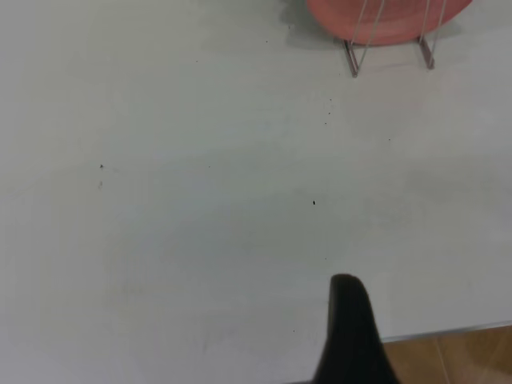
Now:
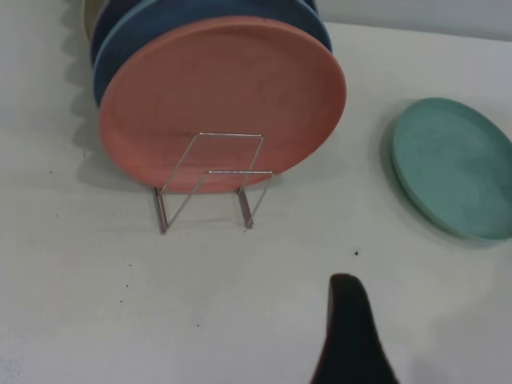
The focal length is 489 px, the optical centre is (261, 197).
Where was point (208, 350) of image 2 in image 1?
[358, 176]
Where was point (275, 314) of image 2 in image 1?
[410, 149]
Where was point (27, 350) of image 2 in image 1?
[230, 183]
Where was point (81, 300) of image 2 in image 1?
[260, 152]
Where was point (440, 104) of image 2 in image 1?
out of view
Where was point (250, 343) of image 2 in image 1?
[392, 170]
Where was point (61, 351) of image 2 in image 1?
[252, 183]
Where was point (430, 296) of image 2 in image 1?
out of view
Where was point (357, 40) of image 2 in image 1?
out of view
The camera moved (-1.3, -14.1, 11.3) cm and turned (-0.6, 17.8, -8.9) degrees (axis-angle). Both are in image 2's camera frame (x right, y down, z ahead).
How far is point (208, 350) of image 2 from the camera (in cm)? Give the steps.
Same point in image 1: (358, 176)
Lens distortion: small
With the camera's turn undone = (358, 176) rotated by (0.6, -17.8, 8.9) degrees = (208, 174)
Disparity in y = 174 − 350 = -176 px
Pixels from centre = 174 − 197 = -23 px
Depth = (focal length × move down − pixels from centre × move ahead) ÷ disparity = (489 × (-14.1) − (-23) × 11.3) ÷ (-176) = (-6894.9 − (-259.9)) ÷ (-176) = -6635 ÷ (-176) = 37.7 cm
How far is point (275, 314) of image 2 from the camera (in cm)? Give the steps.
Same point in image 1: (410, 149)
Lens distortion: small
With the camera's turn undone = (410, 149) rotated by (0.6, -17.8, 8.9) degrees = (260, 157)
Disparity in y = 157 − 314 = -157 px
Pixels from centre = 157 − 197 = -40 px
Depth = (focal length × move down − pixels from centre × move ahead) ÷ disparity = (489 × (-14.1) − (-40) × 11.3) ÷ (-157) = (-6894.9 − (-452)) ÷ (-157) = -6442.9 ÷ (-157) = 41.0 cm
